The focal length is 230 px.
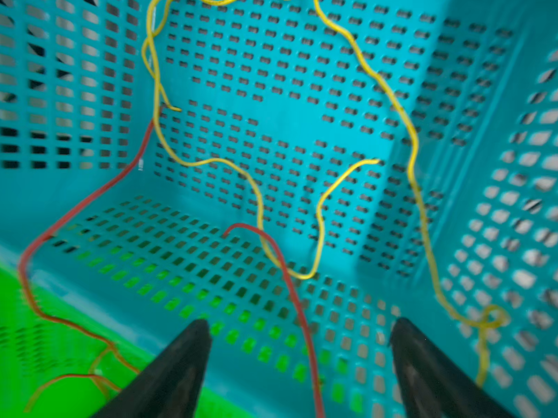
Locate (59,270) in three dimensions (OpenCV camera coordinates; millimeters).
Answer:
(-136, 36, 158)

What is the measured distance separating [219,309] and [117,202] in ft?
0.46

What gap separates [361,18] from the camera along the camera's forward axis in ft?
0.48

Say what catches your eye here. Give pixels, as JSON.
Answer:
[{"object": "thin red cable", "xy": [296, 300]}]

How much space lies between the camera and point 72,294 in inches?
5.78

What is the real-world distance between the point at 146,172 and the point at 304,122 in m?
0.16

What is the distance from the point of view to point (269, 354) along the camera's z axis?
13.6cm

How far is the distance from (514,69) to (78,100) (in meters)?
0.30

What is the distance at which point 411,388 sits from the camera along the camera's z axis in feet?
0.26

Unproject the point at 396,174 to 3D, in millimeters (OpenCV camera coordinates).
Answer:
(84, -23, 160)

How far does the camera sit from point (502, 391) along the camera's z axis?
0.346 ft

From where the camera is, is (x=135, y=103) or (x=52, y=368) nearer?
(x=135, y=103)

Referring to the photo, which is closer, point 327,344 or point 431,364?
point 431,364

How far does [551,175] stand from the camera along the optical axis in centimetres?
10.3

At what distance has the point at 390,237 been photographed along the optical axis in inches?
6.71

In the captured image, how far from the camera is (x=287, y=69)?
6.74 inches

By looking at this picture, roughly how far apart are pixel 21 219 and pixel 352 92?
0.25 m

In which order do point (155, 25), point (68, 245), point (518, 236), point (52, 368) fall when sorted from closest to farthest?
point (518, 236) < point (68, 245) < point (155, 25) < point (52, 368)
